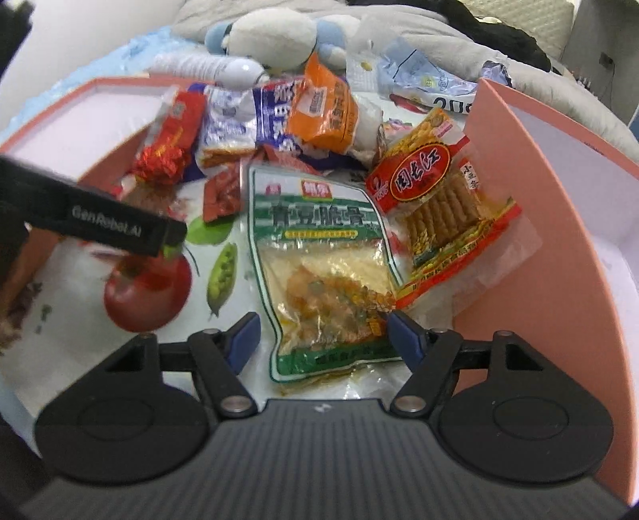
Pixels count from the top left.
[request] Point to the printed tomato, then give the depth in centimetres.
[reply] <148, 292>, 17.4 cm
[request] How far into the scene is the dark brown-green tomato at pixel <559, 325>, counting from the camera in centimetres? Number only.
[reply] Not in frame.
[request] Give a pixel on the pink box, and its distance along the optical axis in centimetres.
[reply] <559, 256>, 8.8 cm
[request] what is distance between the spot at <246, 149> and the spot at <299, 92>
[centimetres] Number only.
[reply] 7.0
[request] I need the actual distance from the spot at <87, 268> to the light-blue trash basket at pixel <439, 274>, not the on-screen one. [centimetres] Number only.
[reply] No light-blue trash basket visible.
